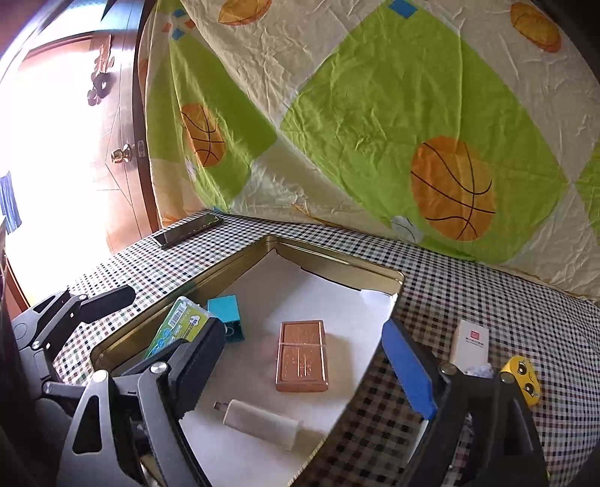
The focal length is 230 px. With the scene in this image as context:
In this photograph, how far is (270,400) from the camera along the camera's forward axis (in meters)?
0.162

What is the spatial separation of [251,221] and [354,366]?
1.288 ft

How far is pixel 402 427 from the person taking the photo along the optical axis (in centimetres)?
13.6

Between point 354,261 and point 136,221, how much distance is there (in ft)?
2.615

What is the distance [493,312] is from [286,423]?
304 mm

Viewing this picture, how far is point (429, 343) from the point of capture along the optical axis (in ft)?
0.692

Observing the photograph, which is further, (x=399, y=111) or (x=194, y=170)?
(x=194, y=170)

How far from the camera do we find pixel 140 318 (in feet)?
0.579

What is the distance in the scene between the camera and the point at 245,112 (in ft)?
1.246

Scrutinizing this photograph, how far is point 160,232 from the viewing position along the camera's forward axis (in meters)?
0.466

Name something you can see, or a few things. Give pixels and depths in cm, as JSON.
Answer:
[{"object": "copper case", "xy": [302, 355], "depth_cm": 18.4}]

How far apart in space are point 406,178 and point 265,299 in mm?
268

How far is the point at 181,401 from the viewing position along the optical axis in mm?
59

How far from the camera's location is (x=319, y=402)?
0.160 metres

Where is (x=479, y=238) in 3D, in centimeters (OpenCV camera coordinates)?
(28.5, -3.2, 29.2)

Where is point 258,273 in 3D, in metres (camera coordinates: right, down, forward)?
(-0.059, 0.021, 0.303)

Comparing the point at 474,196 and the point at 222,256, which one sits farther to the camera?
the point at 222,256

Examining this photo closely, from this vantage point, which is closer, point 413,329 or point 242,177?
point 413,329
